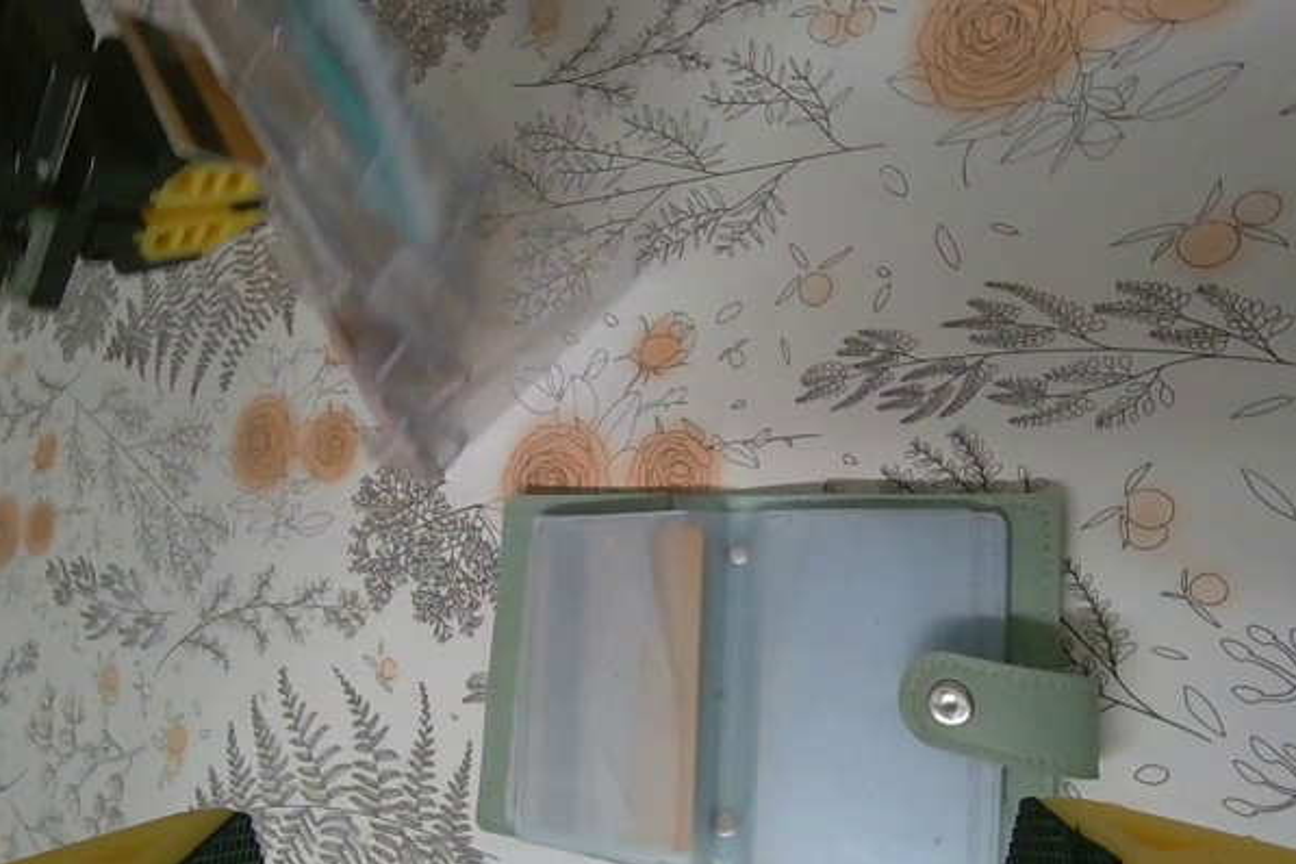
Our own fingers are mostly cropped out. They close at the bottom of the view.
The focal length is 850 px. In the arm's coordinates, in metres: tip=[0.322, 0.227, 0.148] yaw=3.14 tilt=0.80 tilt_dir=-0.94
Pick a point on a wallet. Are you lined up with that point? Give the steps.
Wallet: pixel (858, 695)
Where the gripper would land if lowered straight down: (903, 748)
Error right in the picture ≈ -0.010 m
Error up in the picture ≈ 0.012 m
Picture right, in the arm's axes = (cos(yaw), sin(yaw)) = (cos(3.14), sin(3.14)) = (-1.000, 0.002)
Picture up, in the arm's axes = (-sin(yaw), cos(yaw)) = (-0.002, -1.000)
Move = error right × picture right + error up × picture up = -0.010 × (-1.000, 0.002) + 0.012 × (-0.002, -1.000) = (0.010, -0.012) m
Goal = tip + move = (0.322, 0.227) + (0.010, -0.012) = (0.332, 0.215) m
Distance to move = √(0.010² + (-0.012)²) = 0.016 m
Lined up (within 0.02 m)? 0.016 < 0.02, so yes
